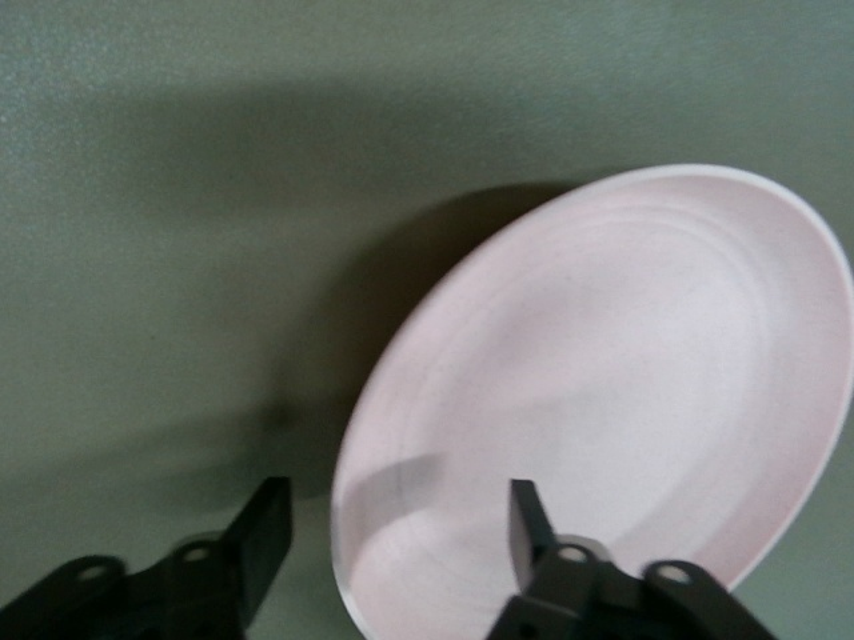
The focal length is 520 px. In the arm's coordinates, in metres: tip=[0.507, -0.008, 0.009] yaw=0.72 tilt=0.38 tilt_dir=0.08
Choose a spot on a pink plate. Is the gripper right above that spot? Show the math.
Pink plate: at (638, 352)
Where the gripper would land: (394, 510)
Error right in the picture ≈ 0.094 m
Error up in the picture ≈ 0.041 m
Picture right, in the arm's axes = (cos(yaw), sin(yaw)) = (cos(0.72), sin(0.72)) = (0.752, 0.659)
Picture up, in the arm's axes = (-sin(yaw), cos(yaw)) = (-0.659, 0.752)
Move = error right × picture right + error up × picture up = 0.094 × (0.752, 0.659) + 0.041 × (-0.659, 0.752) = (0.044, 0.093) m
Target = tip + move = (0.507, -0.008) + (0.044, 0.093) = (0.551, 0.085) m
Distance to move = √(0.044² + 0.093²) = 0.103 m
Lined up (within 0.02 m)? 0.103 ≥ 0.02, so no
